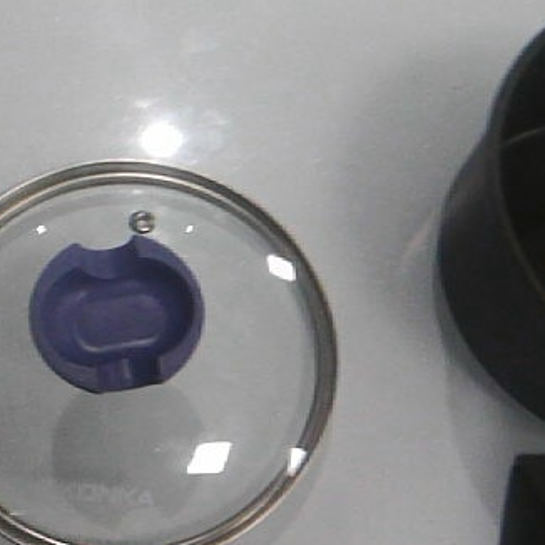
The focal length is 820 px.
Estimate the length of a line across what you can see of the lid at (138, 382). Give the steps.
True span ≈ 17.7 cm
Edges: (8, 193), (241, 532)
Apparent span = √((241 - 8)² + (532 - 193)²) = 411 px
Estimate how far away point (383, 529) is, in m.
0.33
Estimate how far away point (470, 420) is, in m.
0.34
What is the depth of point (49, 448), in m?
0.33
